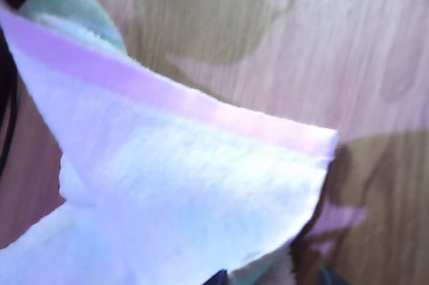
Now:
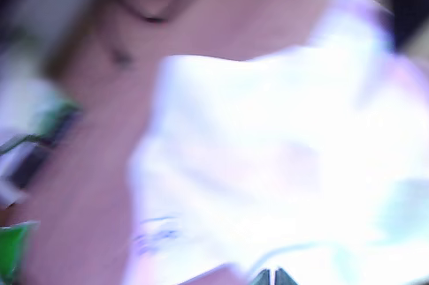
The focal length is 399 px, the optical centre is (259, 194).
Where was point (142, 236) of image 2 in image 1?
out of view
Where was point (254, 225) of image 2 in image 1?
out of view
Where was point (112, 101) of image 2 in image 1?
out of view
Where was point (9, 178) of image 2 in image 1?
out of view
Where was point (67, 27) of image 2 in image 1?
out of view
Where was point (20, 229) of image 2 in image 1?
out of view
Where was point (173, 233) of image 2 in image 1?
out of view
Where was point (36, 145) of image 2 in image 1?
out of view
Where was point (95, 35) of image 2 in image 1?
out of view
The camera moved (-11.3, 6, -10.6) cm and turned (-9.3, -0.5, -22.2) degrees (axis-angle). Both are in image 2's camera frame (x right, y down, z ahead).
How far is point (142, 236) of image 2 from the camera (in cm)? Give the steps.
Match in image 1: out of view, so can't triangulate
Estimated depth: about 37.6 cm
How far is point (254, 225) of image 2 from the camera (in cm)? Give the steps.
Match in image 1: out of view, so can't triangulate
Estimated depth: about 31.5 cm
